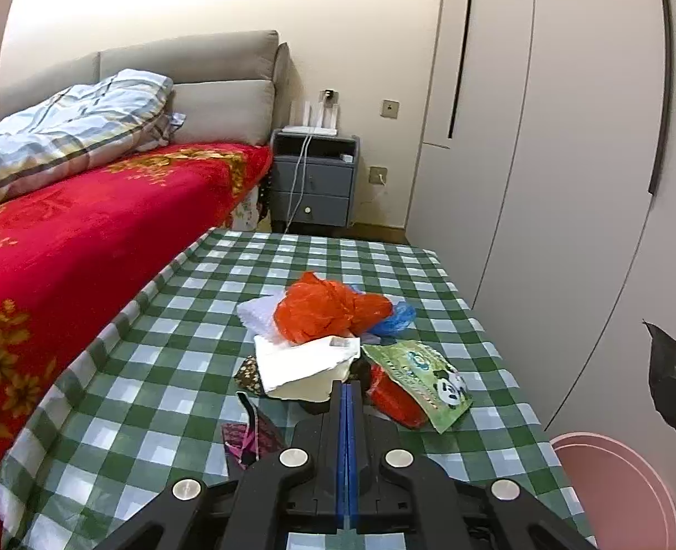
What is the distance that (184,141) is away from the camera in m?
1.175

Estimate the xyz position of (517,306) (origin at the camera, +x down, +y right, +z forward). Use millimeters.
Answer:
(63, 395, 675)

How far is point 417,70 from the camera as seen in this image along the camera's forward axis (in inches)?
56.15

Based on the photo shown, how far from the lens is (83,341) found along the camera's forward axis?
0.905ft

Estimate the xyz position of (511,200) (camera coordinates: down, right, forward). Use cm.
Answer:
(-18.8, 41.5, 73.8)

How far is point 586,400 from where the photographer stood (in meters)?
0.416

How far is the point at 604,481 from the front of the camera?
287 mm

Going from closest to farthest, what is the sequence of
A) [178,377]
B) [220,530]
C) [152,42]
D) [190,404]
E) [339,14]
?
[220,530], [190,404], [178,377], [152,42], [339,14]

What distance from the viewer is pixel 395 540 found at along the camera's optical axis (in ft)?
0.586

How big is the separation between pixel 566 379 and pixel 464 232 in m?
0.615

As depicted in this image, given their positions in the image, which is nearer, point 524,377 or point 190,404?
point 190,404

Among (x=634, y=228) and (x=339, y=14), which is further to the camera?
(x=339, y=14)

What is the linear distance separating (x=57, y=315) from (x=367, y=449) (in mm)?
322

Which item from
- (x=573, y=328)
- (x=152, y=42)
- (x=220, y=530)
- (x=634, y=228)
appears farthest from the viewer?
(x=152, y=42)

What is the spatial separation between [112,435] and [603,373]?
627 mm

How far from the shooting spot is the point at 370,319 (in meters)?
0.373

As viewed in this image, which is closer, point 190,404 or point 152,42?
point 190,404

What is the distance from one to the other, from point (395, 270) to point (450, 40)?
3.942 ft

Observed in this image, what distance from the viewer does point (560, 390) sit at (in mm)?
489

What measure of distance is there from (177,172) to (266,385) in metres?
0.600

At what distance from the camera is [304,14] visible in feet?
4.219

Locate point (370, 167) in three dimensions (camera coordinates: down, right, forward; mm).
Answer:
(-534, 156, 1624)

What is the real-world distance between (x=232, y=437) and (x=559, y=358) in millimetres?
559
